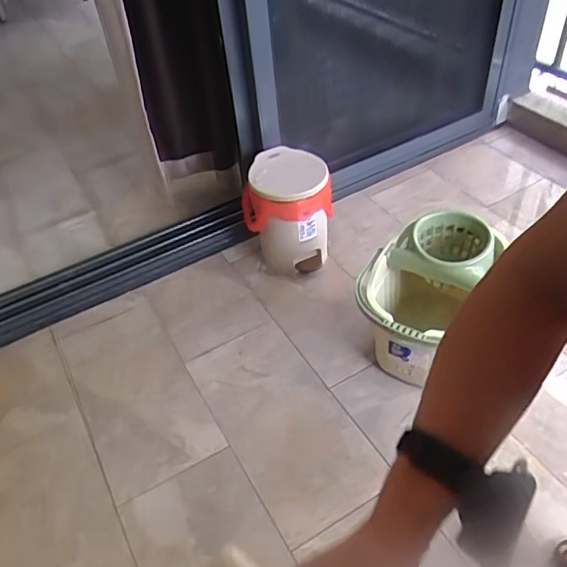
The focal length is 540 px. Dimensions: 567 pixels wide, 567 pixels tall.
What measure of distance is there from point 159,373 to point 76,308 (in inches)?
17.74

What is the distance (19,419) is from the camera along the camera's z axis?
1.593m

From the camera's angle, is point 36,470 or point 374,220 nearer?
point 36,470

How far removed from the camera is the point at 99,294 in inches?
73.91

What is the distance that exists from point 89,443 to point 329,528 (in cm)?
69.6

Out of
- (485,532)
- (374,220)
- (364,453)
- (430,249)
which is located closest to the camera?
(485,532)

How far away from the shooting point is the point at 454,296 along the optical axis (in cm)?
171.0

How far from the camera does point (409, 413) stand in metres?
1.463

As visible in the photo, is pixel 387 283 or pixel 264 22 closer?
pixel 387 283

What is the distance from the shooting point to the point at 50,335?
5.658 feet

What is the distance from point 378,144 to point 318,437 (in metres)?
1.161

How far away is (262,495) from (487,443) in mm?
1048

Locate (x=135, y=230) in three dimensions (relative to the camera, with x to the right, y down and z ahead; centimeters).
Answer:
(-55.5, -19.9, 201.9)

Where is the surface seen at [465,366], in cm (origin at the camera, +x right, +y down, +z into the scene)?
(13.4, 6.1, 39.9)

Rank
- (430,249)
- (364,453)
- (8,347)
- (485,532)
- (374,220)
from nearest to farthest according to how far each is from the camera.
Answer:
(485,532) → (364,453) → (430,249) → (8,347) → (374,220)

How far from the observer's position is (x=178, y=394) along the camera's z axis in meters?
1.568

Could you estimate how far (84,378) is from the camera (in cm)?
160.5

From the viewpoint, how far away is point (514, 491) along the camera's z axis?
1.273ft

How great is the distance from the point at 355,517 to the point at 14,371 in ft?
3.757

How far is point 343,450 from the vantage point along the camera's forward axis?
140.8 cm

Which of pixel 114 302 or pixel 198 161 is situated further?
pixel 198 161

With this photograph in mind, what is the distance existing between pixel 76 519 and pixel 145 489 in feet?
0.584

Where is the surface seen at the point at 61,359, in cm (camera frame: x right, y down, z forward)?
(-70.0, 23.9, 169.9)
